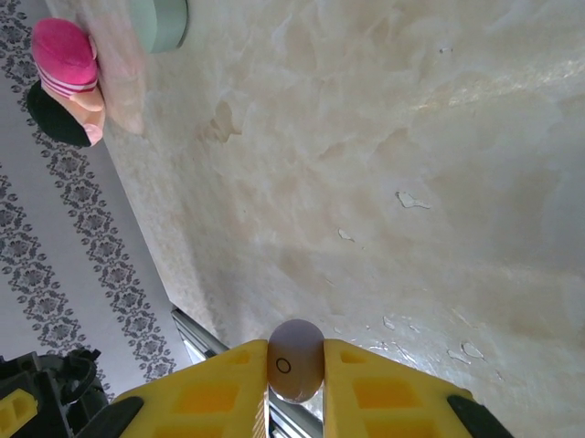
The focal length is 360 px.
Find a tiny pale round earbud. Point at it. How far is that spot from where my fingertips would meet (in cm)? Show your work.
Where the fingertips would meet: at (295, 358), depth ~ 9.3 cm
Tiny pale round earbud: at (294, 359), depth ~ 8.5 cm
Forward = object depth - fingertip depth = 8.5 - 9.3 = -0.8 cm
Right of the fingertips ~ 0.0 cm
Down from the fingertips ~ -0.3 cm
Distance = sqrt(forward**2 + right**2 + down**2) = sqrt((-0.8)**2 + 0.0**2 + (-0.3)**2) = 0.9 cm
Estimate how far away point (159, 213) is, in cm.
53.5
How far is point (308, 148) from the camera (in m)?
0.196
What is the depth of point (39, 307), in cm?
67.2
